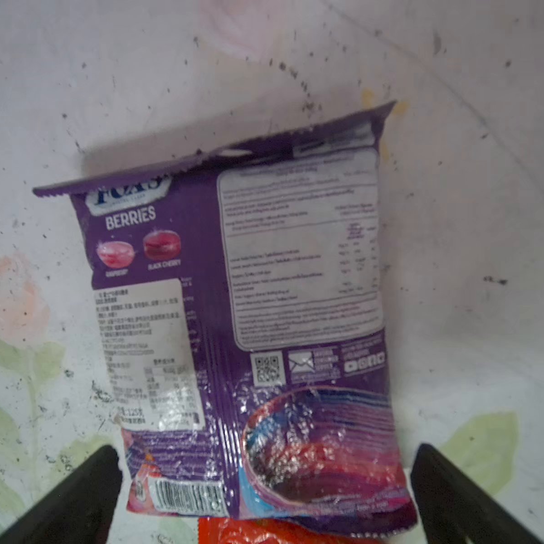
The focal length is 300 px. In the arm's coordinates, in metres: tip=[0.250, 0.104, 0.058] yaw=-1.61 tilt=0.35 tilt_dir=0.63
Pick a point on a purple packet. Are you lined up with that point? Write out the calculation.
Purple packet: pixel (262, 282)
Where the gripper would land: (274, 416)
Error right in the picture ~ -0.006 m
Error up in the picture ~ 0.048 m
Picture right, in the arm's axes = (cos(yaw), sin(yaw)) = (cos(-1.61), sin(-1.61)) = (-0.039, -0.999)
Picture up, in the arm's axes = (-sin(yaw), cos(yaw)) = (0.999, -0.039)
Move = error right * picture right + error up * picture up = -0.006 * (-0.039, -0.999) + 0.048 * (0.999, -0.039) = (0.048, 0.004) m
New position = tip + move = (0.250, 0.104) + (0.048, 0.004) = (0.298, 0.108) m
Length of the move = sqrt(0.048**2 + 0.004**2) = 0.048 m
Lined up (within 0.02 m)? 0.048 >= 0.02, so no
